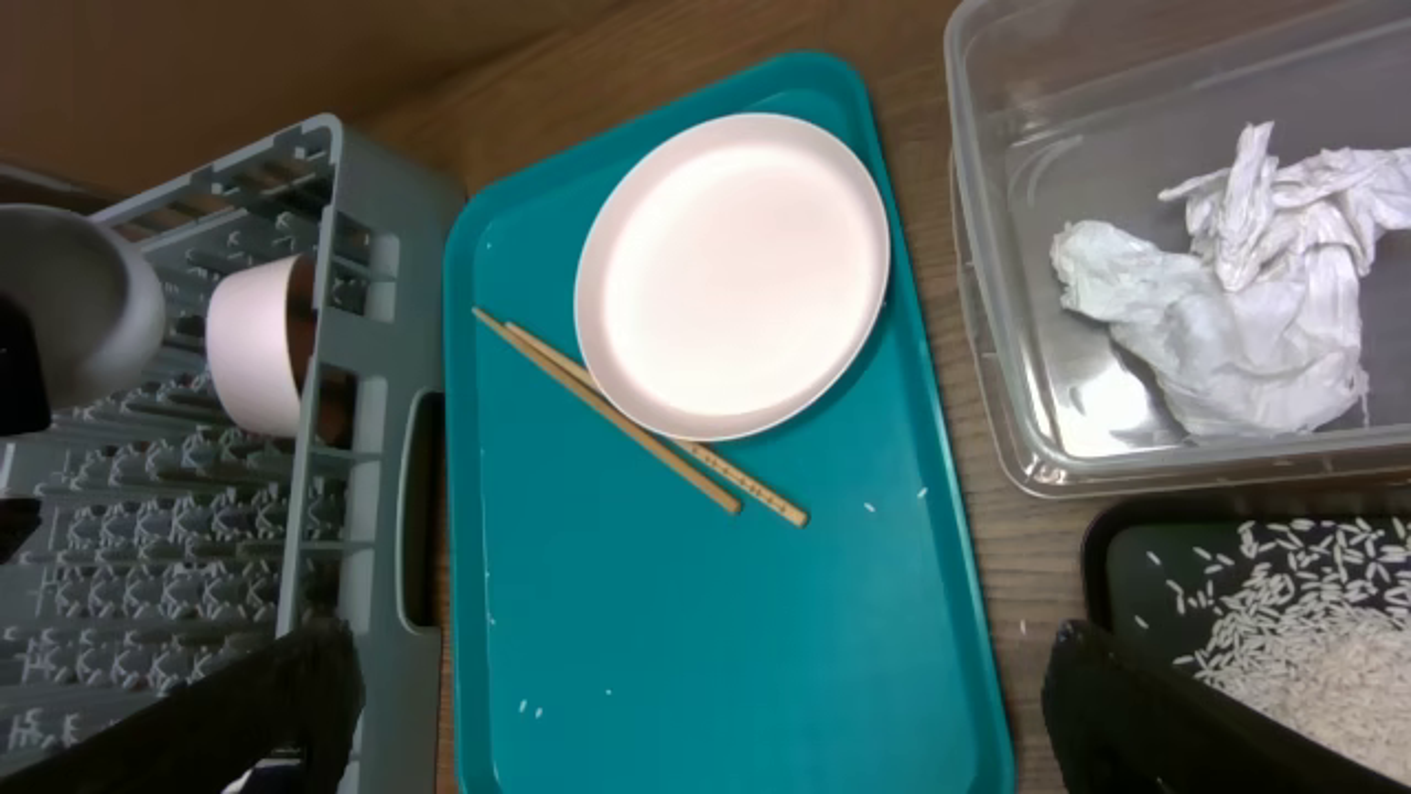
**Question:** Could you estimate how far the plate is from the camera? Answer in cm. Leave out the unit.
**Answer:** 40.6

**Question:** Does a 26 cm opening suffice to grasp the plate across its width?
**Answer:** Yes.

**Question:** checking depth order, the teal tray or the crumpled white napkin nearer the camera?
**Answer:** crumpled white napkin

